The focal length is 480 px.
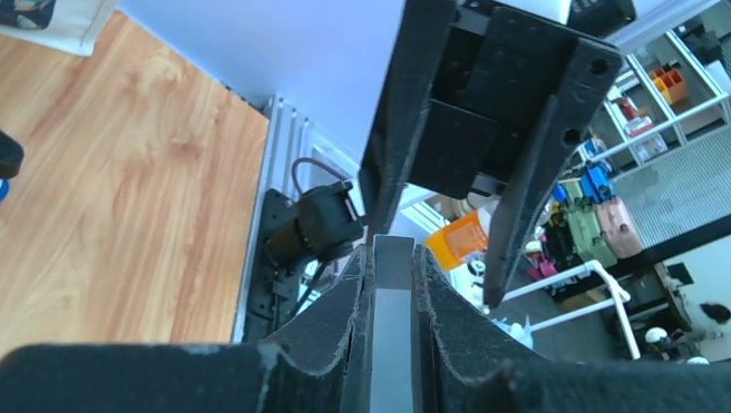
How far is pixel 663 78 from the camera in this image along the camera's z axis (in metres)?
3.798

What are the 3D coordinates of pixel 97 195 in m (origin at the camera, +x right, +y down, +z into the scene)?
(-0.274, -0.012, 0.510)

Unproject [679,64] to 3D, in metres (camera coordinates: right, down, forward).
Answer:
(2.609, -1.187, 3.784)

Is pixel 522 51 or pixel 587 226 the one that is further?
pixel 587 226

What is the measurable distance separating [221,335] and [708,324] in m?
4.067

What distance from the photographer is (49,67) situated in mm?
535

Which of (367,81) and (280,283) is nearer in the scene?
(280,283)

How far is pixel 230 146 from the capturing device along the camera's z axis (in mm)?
697

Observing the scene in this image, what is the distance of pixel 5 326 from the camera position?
0.400 meters

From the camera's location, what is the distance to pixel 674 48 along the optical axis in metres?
3.798

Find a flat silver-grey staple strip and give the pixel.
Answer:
(393, 359)

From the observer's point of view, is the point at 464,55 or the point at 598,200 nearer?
the point at 464,55

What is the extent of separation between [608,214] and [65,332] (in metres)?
3.894

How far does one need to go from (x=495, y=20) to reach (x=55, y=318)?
43.0cm

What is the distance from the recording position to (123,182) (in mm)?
539

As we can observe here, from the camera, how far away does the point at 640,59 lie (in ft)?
12.988

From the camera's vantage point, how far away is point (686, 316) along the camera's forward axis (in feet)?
11.627

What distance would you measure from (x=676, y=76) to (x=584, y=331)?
7.315 feet
